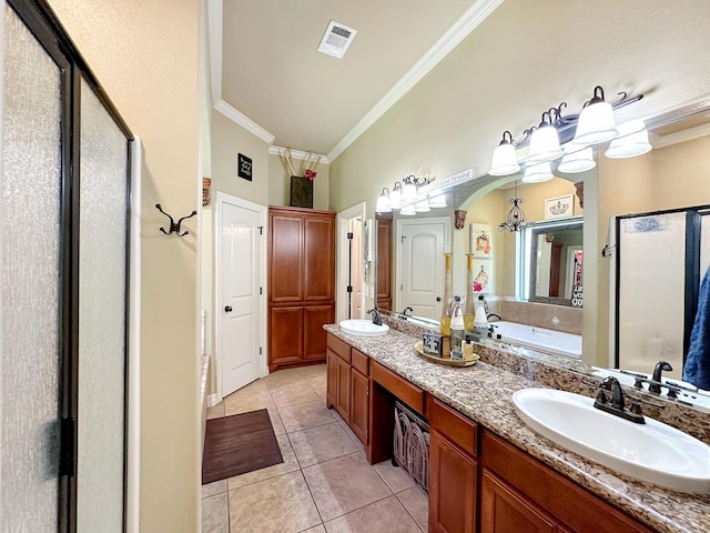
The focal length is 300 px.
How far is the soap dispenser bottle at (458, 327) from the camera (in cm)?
185.8
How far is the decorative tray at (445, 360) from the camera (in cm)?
168.8
